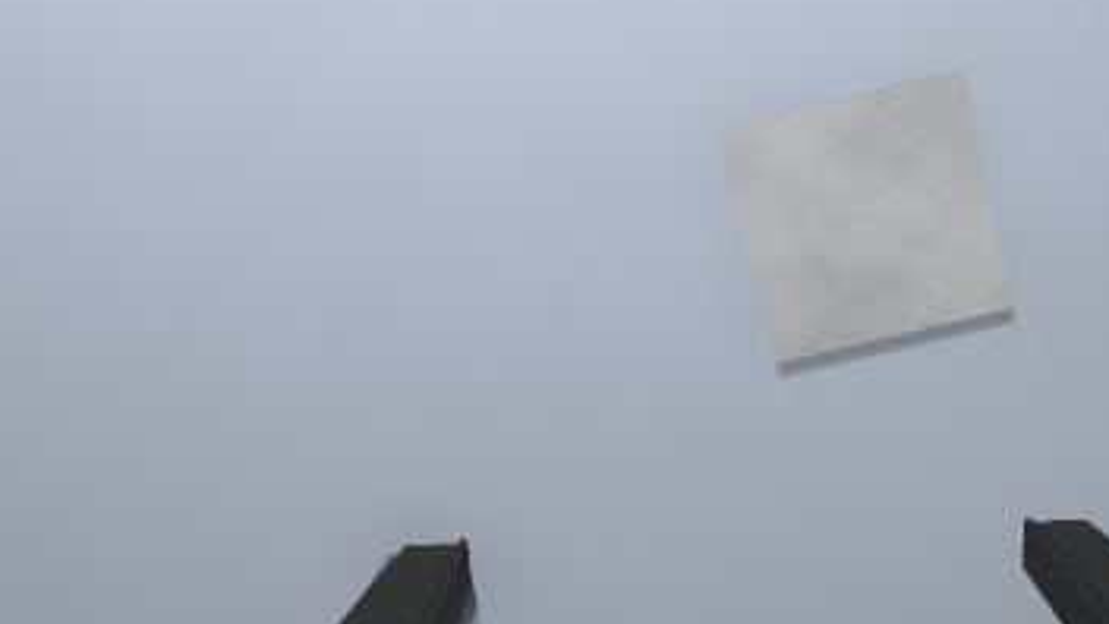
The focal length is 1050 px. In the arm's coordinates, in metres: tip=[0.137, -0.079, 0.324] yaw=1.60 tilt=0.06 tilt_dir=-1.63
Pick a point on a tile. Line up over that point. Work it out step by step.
Tile: pixel (867, 215)
Spot straight below the gripper: (733, 228)
Gap right in the picture ≈ 0.055 m
Gap up in the picture ≈ 0.004 m
Picture right, in the arm's axes = (cos(yaw), sin(yaw)) = (cos(1.60), sin(1.60)) = (-0.029, 1.000)
Picture up, in the arm's axes = (-sin(yaw), cos(yaw)) = (-1.000, -0.029)
Move = gap right * picture right + gap up * picture up = 0.055 * (-0.029, 1.000) + 0.004 * (-1.000, -0.029) = (-0.006, 0.055) m
Target = tip + move = (0.137, -0.079) + (-0.006, 0.055) = (0.131, -0.024) m
Distance to move = sqrt((-0.006)^2 + 0.055^2) = 0.055 m
Lined up before the move (within 0.02 m)? 0.055 >= 0.02, so no
